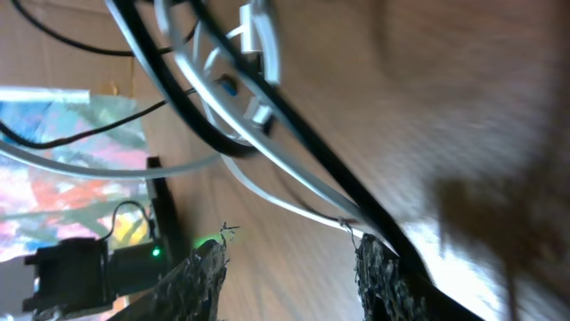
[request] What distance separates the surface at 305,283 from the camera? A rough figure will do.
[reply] 17cm
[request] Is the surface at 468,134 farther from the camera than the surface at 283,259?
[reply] No
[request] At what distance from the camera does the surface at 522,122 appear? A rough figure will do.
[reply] 8cm
